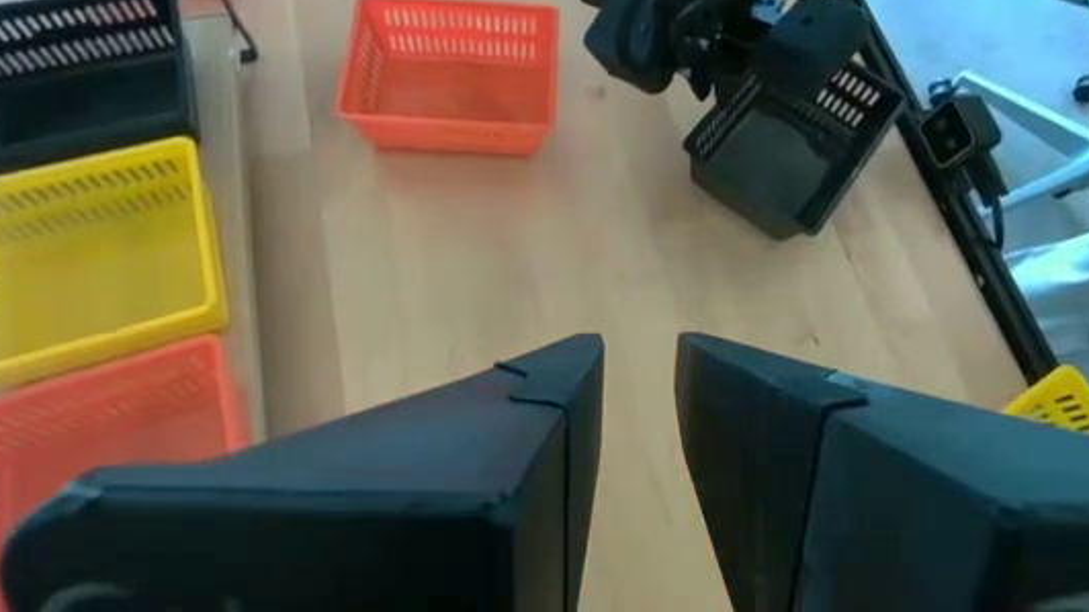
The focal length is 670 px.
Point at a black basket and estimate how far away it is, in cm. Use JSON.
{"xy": [54, 72], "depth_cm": 46.5}
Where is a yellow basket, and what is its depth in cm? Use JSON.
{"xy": [68, 246], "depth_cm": 42.2}
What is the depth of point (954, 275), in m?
0.516
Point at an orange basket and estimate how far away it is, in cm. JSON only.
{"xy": [449, 68], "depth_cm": 55.2}
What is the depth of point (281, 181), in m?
0.498
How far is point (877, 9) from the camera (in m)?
1.573
